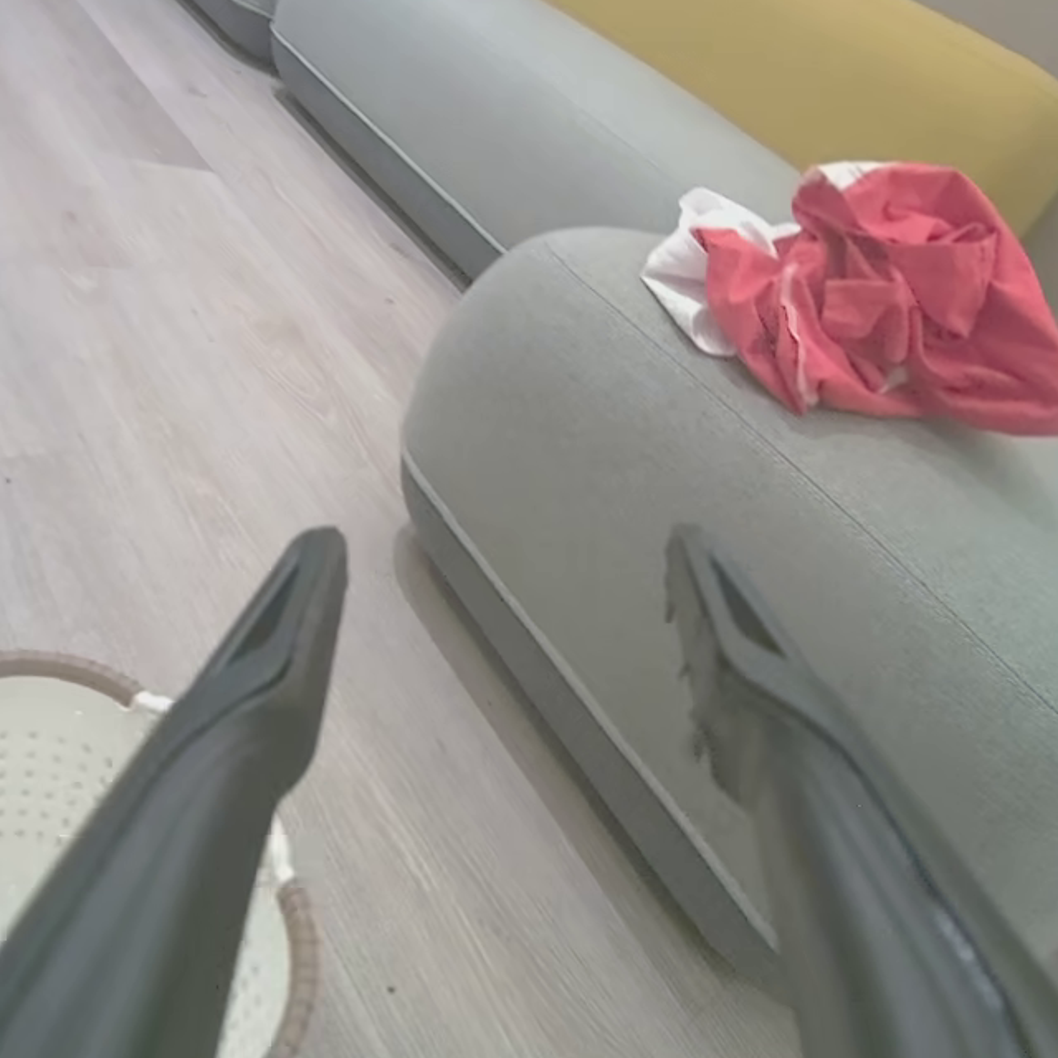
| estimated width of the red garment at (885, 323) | 8.0 inches |
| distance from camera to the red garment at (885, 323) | 20.6 inches |
